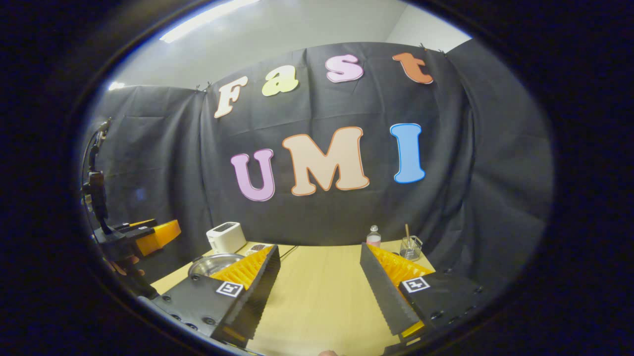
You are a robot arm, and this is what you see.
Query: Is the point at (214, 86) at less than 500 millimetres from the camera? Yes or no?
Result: No
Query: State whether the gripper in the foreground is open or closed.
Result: The gripper is open.
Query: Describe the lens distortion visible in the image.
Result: fisheye, with dark rounded edges
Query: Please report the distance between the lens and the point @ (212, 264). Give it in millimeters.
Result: 480 millimetres
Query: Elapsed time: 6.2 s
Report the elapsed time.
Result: 6.2 s
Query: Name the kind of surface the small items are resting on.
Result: a light wooden table
